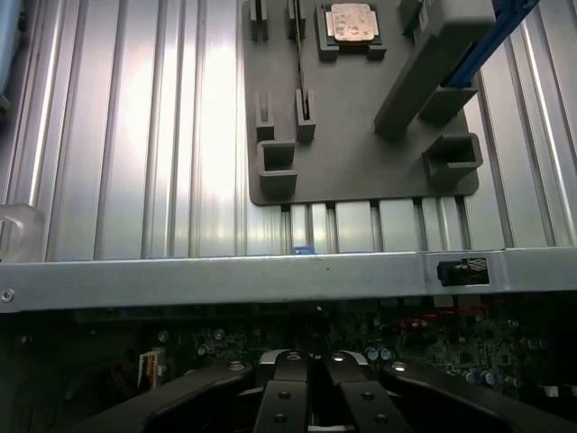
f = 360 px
> Quick sanity check: point (147, 36) more than 20 cm out from the camera? True or false?
True.
> Quick one: how much further out is point (169, 365) than point (67, 348)? Report lengths in cm. Round it.
9 cm.
> Depth of point (198, 137) from the viewer? Report lengths in cm. Round it.
33 cm.
> Point (98, 210) is less than 15 cm from camera, true? True or false?
False.
> What is the depth value of point (518, 234)? Report lengths in cm. Round it.
32 cm.
> Where along the depth axis is point (394, 183), counting from the camera? Report lengths in cm. Round it.
32 cm.
> Any idea how far point (98, 210) is from point (147, 36)? Report lengths in cm. Round it.
18 cm.
